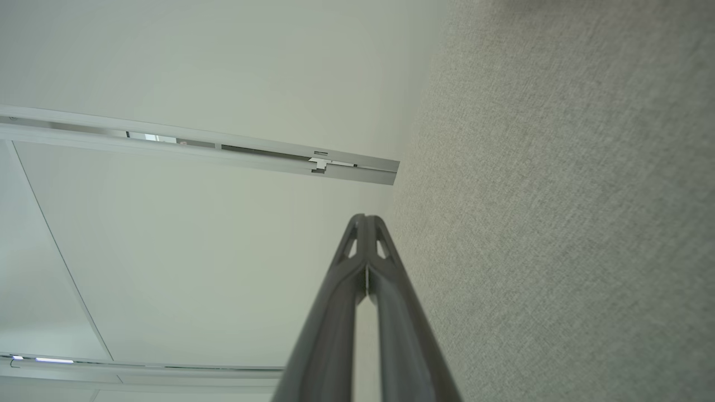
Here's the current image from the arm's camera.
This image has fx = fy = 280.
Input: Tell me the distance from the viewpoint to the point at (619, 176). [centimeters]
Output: About 11 centimeters.
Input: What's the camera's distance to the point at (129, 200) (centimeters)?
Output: It's 67 centimeters away.
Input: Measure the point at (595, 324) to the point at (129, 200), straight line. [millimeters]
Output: That's roughly 873 millimeters.
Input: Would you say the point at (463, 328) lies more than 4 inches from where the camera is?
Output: yes
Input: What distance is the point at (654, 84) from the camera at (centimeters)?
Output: Its depth is about 10 centimeters.
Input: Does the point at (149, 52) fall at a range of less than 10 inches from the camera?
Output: no
